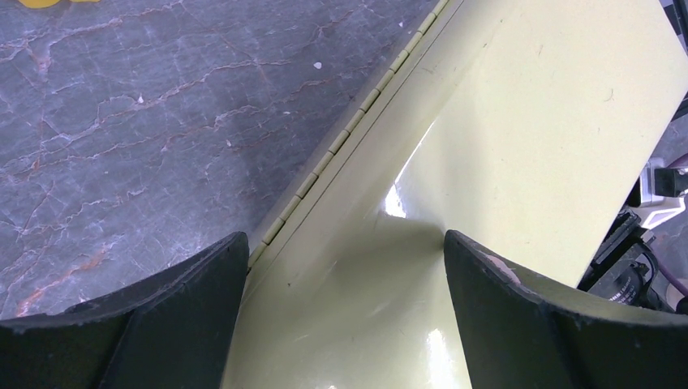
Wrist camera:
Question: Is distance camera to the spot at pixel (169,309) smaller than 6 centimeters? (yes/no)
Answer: no

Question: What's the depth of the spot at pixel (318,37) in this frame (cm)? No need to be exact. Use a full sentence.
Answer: The range from the camera to the spot at pixel (318,37) is 33 centimeters.

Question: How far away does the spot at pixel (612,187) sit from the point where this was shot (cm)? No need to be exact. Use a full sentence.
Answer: The spot at pixel (612,187) appears at a camera distance of 19 centimeters.

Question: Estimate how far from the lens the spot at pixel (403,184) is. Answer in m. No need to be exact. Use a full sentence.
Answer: The estimated depth of the spot at pixel (403,184) from the camera is 0.14 meters.

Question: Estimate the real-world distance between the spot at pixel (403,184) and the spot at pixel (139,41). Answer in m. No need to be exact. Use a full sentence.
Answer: In the real scene, the spot at pixel (403,184) and the spot at pixel (139,41) are separated by 0.28 meters, point to point.

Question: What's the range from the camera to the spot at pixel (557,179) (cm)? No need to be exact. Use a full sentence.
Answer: The spot at pixel (557,179) appears at a camera distance of 17 centimeters.

